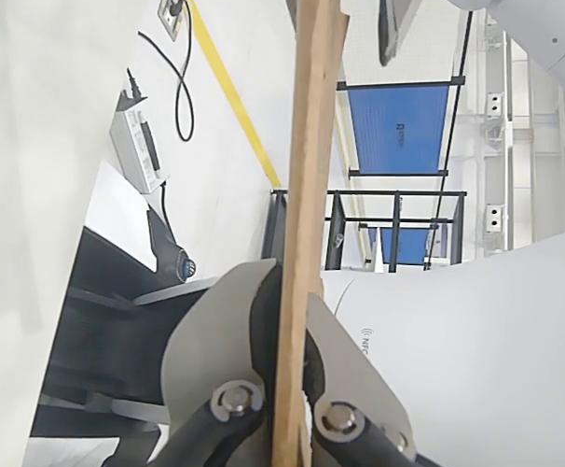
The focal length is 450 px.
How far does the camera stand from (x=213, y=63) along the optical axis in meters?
1.960

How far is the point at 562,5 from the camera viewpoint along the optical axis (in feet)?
1.337

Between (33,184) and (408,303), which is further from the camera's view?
(408,303)

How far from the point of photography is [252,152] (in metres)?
2.392

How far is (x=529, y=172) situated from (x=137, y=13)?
5170 millimetres

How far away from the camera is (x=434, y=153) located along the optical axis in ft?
13.771

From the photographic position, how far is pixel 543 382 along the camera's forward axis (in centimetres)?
32.8

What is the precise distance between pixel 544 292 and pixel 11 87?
410mm

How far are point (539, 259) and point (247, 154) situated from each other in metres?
2.042

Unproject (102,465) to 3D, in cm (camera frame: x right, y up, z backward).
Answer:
(-29.1, -36.8, -67.0)

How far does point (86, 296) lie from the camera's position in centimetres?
78.6

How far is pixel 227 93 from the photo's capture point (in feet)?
6.856

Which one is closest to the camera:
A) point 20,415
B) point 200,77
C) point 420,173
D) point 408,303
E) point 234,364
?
point 234,364

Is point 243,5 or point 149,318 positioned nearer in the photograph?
point 149,318

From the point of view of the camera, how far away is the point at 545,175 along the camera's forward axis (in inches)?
184.68

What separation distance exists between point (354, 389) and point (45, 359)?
0.902ft

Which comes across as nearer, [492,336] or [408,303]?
[492,336]

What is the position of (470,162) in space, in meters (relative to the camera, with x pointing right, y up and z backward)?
(2.028, 0.767, -4.898)

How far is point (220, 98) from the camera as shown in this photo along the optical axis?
2.015 meters

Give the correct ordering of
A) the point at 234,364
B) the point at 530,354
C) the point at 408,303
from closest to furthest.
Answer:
the point at 234,364 < the point at 530,354 < the point at 408,303

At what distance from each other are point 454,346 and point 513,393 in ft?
0.210

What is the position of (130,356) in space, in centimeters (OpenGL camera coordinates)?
(-28.3, -22.5, -80.8)

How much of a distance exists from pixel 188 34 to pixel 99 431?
147.6 cm
